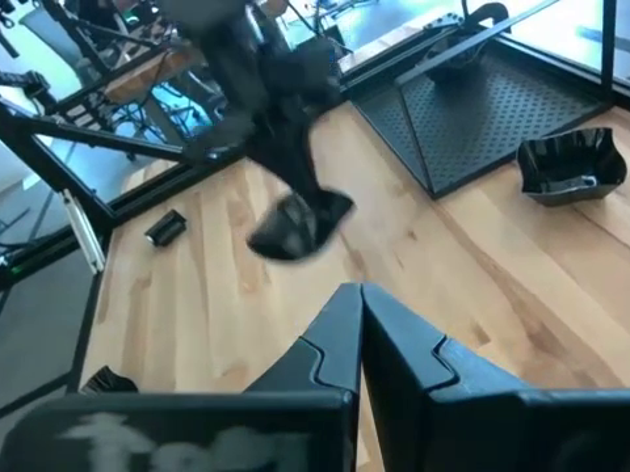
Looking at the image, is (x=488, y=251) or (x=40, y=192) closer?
(x=488, y=251)

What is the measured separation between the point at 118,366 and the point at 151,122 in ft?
4.79

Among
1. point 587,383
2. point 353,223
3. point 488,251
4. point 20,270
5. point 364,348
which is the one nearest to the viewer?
point 364,348

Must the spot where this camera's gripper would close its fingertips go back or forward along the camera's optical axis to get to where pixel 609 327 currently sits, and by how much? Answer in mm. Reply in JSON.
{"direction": "forward", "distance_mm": 212}

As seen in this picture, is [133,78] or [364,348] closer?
[364,348]

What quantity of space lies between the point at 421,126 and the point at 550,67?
0.18 m

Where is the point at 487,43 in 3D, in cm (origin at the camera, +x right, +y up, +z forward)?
(27.4, 30.5, 66.3)

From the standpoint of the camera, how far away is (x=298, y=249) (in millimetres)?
380

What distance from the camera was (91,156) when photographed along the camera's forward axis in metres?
3.72

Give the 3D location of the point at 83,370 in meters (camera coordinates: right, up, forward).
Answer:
(-0.296, -0.172, 0.553)

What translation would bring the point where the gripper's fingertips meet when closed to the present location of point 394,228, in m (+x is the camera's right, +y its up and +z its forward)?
(0.078, 0.026, 0.381)

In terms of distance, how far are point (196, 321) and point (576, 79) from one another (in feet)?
1.82

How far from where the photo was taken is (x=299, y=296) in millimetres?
482

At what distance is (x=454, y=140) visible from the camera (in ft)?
1.80

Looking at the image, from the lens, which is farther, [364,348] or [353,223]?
[353,223]

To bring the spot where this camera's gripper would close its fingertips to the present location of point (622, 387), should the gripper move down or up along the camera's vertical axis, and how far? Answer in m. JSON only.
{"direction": "down", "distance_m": 0.089}

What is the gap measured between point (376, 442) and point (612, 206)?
0.996ft

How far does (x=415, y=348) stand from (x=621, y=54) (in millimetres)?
2392

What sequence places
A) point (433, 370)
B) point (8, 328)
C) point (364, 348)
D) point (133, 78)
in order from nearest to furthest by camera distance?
1. point (433, 370)
2. point (364, 348)
3. point (133, 78)
4. point (8, 328)

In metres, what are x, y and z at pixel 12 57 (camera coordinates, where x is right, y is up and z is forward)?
(-1.108, 0.656, 1.579)

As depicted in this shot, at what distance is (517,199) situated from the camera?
0.44m

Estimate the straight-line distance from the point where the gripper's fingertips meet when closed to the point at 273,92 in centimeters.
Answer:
30.6

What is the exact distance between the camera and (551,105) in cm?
51.4

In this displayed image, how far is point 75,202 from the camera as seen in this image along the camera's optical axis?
28.89 inches

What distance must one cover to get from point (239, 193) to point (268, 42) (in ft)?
1.12

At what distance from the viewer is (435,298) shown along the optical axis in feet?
1.33

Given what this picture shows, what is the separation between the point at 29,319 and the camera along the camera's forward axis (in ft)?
7.92
